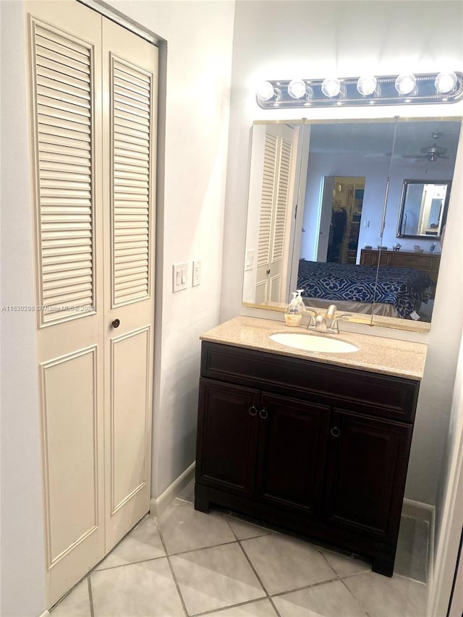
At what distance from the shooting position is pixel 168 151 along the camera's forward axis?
188cm

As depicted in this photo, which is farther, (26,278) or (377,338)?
(377,338)

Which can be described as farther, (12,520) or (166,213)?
(166,213)

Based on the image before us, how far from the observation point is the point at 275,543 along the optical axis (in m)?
2.07

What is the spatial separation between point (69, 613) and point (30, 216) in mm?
1370

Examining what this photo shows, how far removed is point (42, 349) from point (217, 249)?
3.97 ft

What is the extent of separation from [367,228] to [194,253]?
815 millimetres

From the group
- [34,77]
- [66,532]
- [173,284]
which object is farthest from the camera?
[173,284]

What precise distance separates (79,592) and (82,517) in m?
0.28

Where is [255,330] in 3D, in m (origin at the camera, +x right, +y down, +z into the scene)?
(0.12, 0.11, 2.23)

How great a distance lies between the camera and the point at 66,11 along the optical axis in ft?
4.43

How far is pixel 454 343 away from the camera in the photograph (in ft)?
6.84

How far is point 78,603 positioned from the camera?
1684 millimetres

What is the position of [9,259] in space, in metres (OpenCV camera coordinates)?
(-0.59, -0.13, 1.25)

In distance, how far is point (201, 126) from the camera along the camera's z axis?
2.12 metres

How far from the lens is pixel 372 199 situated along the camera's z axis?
214 centimetres

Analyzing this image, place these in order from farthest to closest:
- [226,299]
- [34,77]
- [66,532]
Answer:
[226,299] → [66,532] → [34,77]

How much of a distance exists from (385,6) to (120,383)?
6.38 feet

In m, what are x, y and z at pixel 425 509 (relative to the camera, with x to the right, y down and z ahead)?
(0.94, 0.98, 2.27)

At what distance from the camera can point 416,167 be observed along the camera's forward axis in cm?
205

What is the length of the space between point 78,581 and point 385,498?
122 cm

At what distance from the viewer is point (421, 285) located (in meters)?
2.10

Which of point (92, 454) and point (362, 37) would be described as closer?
point (92, 454)
